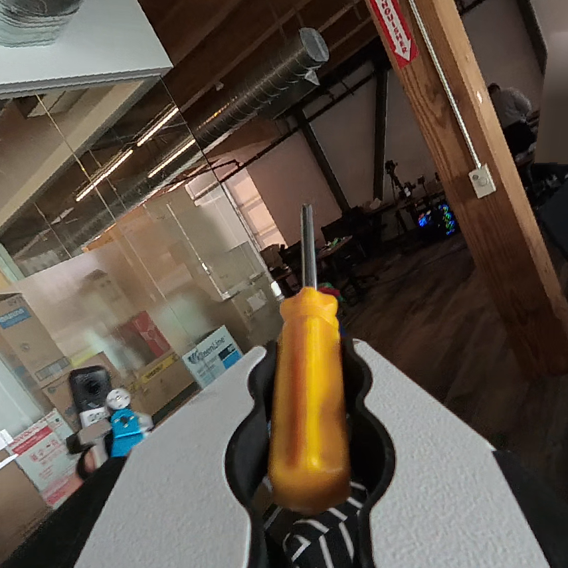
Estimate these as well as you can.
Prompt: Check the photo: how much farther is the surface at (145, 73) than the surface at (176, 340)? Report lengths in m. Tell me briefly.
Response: Looks like 0.50 m.

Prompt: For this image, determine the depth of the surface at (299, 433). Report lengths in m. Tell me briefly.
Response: 0.10 m from the camera.

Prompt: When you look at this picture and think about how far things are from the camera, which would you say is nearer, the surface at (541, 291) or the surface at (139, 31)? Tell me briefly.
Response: The surface at (541, 291) is in front.

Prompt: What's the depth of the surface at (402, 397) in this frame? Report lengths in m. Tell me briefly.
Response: The surface at (402, 397) sits about 0.10 m away.

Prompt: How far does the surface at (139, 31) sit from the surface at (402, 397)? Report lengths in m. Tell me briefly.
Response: Around 3.62 m, point to point.

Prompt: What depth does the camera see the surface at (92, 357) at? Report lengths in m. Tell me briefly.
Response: Depth: 2.46 m.

